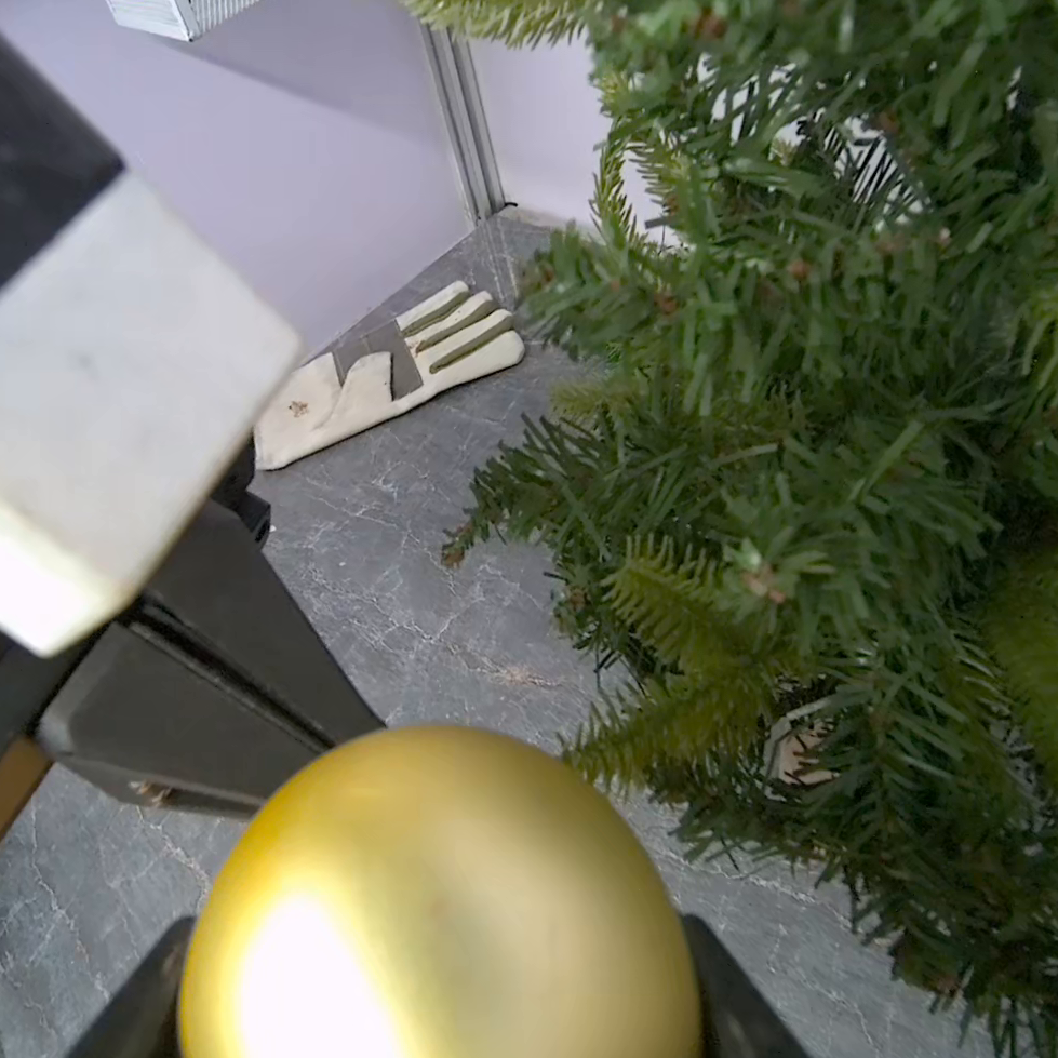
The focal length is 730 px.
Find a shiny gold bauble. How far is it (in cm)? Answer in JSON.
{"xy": [445, 1009], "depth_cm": 6.4}
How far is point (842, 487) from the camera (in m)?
0.130
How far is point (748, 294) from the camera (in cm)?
12.4
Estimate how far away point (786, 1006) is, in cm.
30.7
